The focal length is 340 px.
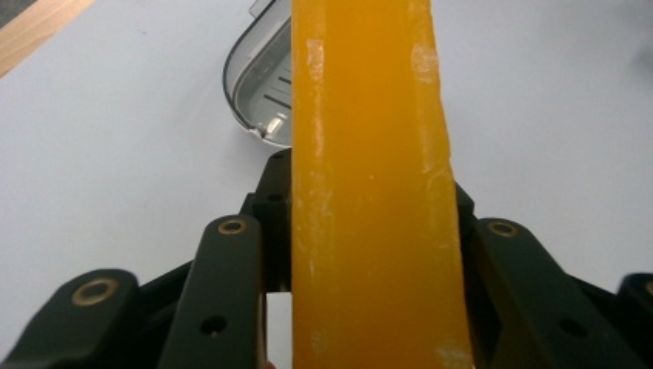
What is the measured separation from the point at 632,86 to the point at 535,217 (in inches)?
5.50

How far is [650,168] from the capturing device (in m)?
0.24

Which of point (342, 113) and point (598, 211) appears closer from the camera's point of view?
point (342, 113)

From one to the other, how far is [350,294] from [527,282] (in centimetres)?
3.3

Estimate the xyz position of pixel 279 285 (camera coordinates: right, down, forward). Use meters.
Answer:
(-0.012, 0.025, 0.084)

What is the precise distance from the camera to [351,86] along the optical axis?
0.08m

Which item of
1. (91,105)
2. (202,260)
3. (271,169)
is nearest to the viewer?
(202,260)

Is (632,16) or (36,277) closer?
(36,277)

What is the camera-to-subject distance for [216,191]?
233 millimetres

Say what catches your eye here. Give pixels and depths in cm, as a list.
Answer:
- white table (116,154): 23.9 cm
- grey dish (257,88): 22.0 cm

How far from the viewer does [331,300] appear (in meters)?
0.07

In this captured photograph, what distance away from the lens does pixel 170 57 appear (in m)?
0.26

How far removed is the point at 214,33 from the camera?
0.27m

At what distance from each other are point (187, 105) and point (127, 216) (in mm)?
90

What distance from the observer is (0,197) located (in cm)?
22.9

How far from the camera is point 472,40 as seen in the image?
266 mm

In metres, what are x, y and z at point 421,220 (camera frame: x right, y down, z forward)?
(0.020, 0.008, 0.070)

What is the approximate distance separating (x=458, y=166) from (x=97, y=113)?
0.880ft
